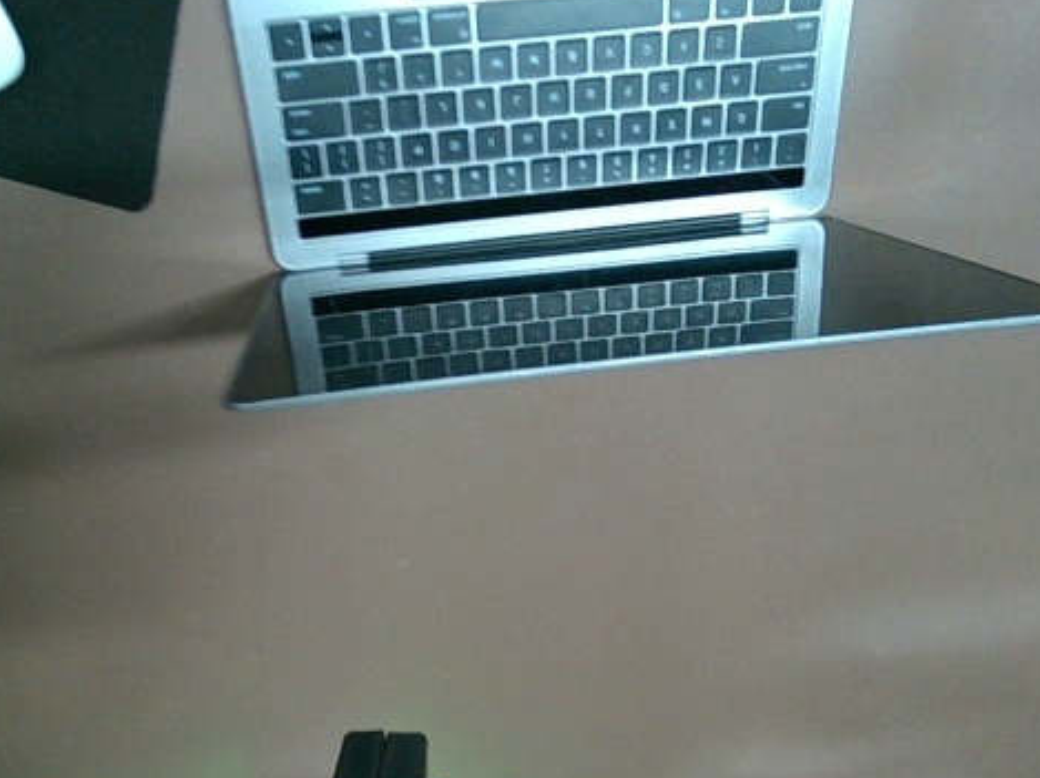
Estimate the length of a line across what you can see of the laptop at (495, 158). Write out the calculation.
Real size ≈ 30.3 cm
Endpoints: (256, 158), (832, 158)
Size in pixels = 832 - 256 = 576 px
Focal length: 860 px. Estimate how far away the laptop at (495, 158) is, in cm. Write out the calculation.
Depth = focal length · real size / size in pixels = 860 · 30.3 / 576 = 45.2 cm
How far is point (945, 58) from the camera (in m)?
0.442
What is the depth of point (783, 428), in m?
0.538
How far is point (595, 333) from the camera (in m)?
0.330
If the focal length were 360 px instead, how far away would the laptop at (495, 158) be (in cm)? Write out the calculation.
Depth = focal length · real size / size in pixels = 360 · 30.3 / 576 = 18.9 cm
